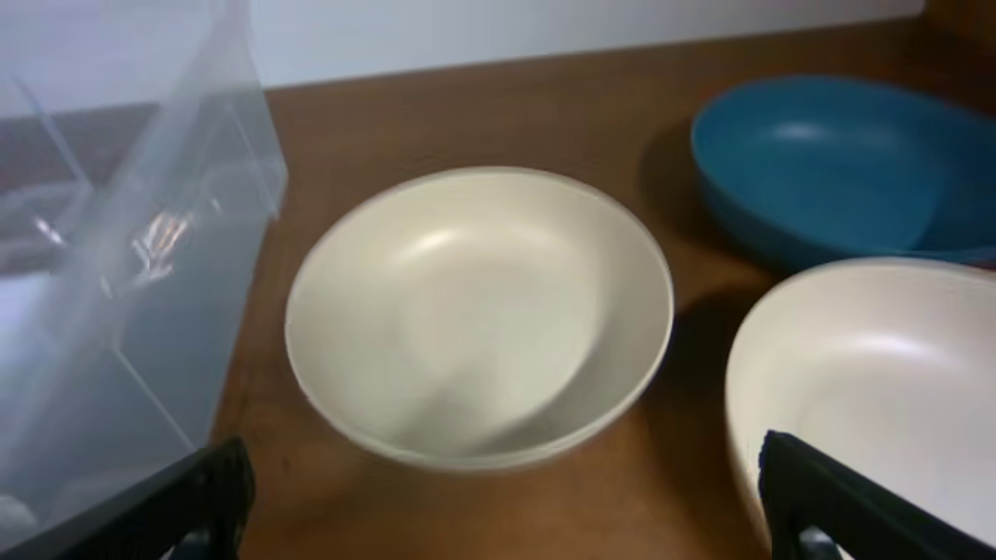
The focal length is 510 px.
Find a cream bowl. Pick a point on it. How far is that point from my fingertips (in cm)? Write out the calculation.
Where the fingertips would meet: pixel (492, 463), depth ≈ 9.5 cm
Cream bowl: pixel (480, 313), depth ≈ 31.7 cm
Ahead = object depth − fingertip depth = 31.7 − 9.5 = 22.2 cm
Right of the fingertips ≈ -0.8 cm
Down from the fingertips ≈ -1.3 cm
Distance = √(ahead² + right² + down²) = √(22.2² + (-0.8)² + (-1.3)²) = 22.3 cm
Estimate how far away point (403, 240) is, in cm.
33.2
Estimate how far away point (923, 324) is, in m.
0.264
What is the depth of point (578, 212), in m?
0.319
